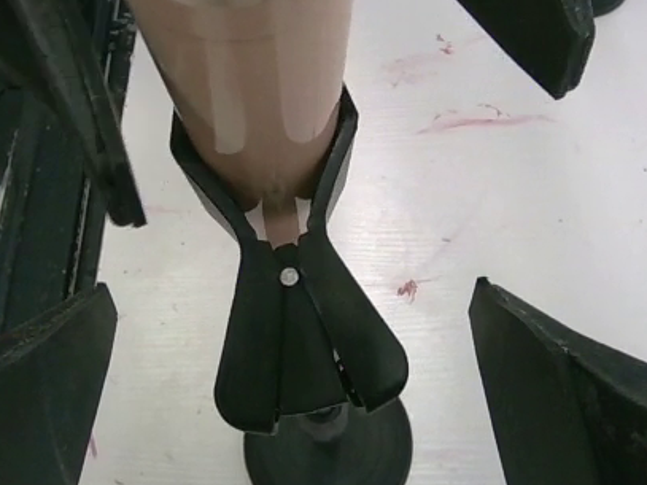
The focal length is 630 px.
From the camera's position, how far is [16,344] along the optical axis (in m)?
0.11

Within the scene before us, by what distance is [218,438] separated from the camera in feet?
1.38

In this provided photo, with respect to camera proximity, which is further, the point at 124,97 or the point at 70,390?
the point at 124,97

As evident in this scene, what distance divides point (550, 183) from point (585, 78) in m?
0.11

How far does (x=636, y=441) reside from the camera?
0.246 ft

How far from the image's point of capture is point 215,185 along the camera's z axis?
0.462 feet

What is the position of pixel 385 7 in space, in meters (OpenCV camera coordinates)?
(0.058, -0.219, 0.572)

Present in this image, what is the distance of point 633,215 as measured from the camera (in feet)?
1.57

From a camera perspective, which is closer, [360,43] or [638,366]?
[638,366]

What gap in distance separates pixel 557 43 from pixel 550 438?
0.07 metres

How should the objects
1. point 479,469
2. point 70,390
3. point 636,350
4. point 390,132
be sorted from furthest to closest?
point 390,132, point 636,350, point 479,469, point 70,390

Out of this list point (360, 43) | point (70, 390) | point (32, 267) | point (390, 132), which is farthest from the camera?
point (360, 43)

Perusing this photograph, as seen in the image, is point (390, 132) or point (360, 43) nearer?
point (390, 132)

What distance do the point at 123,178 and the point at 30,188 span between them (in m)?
0.47

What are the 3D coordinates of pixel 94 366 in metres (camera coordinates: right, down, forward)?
(-0.050, 0.027, 0.137)

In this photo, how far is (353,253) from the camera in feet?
1.55

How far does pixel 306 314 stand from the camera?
0.13m

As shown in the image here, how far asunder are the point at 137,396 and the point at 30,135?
0.25 m

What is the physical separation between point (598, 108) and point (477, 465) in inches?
12.13

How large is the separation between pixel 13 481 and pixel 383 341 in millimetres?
69

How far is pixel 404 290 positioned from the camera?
45.9cm

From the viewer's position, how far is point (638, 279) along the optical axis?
17.97 inches

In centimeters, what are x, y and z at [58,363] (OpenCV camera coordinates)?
(-5.0, 2.3, 11.8)
